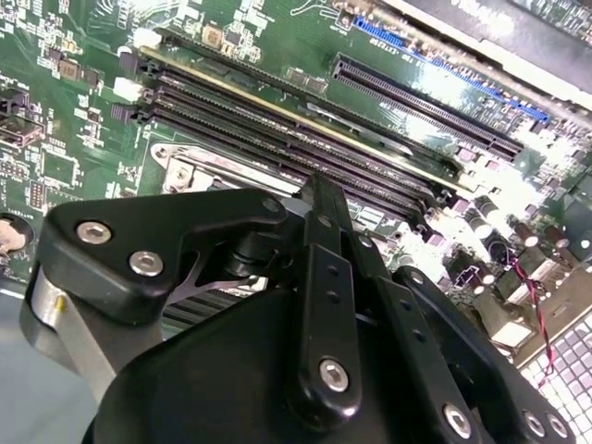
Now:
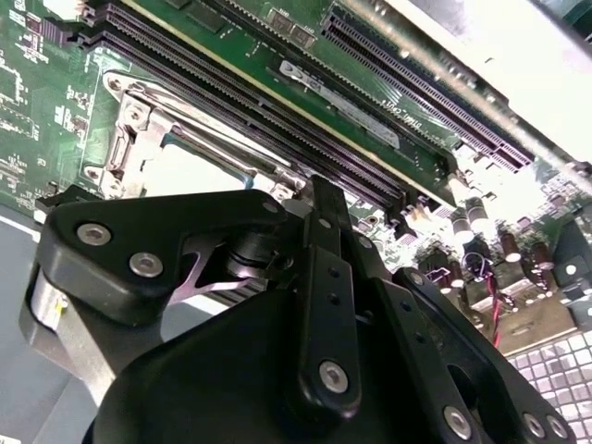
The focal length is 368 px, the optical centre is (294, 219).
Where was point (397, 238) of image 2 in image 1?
[425, 241]
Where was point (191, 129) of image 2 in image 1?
[229, 180]
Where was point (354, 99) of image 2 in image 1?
[366, 126]
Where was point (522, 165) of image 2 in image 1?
[515, 153]
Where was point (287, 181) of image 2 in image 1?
hidden
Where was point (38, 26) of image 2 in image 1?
[97, 116]
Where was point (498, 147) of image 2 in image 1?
[491, 142]
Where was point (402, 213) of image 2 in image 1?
[425, 217]
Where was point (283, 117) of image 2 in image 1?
[308, 153]
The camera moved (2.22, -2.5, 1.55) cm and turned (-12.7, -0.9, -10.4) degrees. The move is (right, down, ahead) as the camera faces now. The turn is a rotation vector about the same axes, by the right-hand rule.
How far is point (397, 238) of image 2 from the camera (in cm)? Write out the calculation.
Same point in image 1: (425, 241)
Lens distortion: small
With the camera's turn undone = (425, 241) rotated by (12.7, 0.9, 10.4) degrees = (433, 184)
Parallax in y = 184 - 238 = -54 px
Pixels from centre = 184 - 219 = -35 px
Depth = (focal length * move down - pixels from centre * move ahead) / parallax = (368 * (-2.5) - (-35) * 1.55) / (-54) = (-920 - (-54.25)) / (-54) = -865.75 / (-54) = 16.0 cm
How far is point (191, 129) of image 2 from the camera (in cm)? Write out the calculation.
Same point in image 1: (229, 180)
Lens distortion: small
With the camera's turn undone = (229, 180) rotated by (12.7, 0.9, 10.4) degrees = (248, 83)
Parallax in x = 248 - 191 = 57 px
Pixels from centre = 248 - 294 = -46 px
Depth = (focal length * move right - pixels from centre * move ahead) / parallax = (368 * 2.22 - (-46) * 1.55) / 57 = (816.96 - (-71.3)) / 57 = 888.26 / 57 = 15.6 cm
